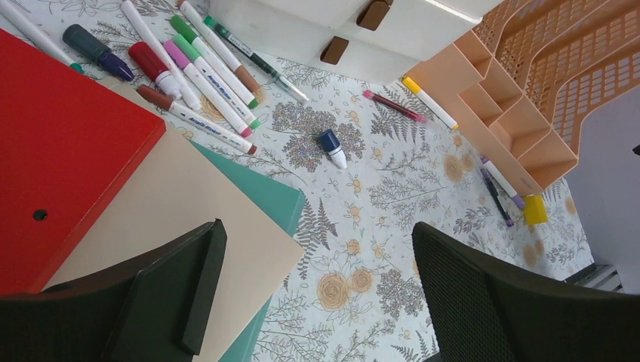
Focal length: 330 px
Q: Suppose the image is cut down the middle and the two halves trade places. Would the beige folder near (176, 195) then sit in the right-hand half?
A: yes
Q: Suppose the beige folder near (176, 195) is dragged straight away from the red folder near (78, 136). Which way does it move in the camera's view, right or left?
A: right
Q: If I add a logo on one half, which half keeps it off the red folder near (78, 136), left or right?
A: right
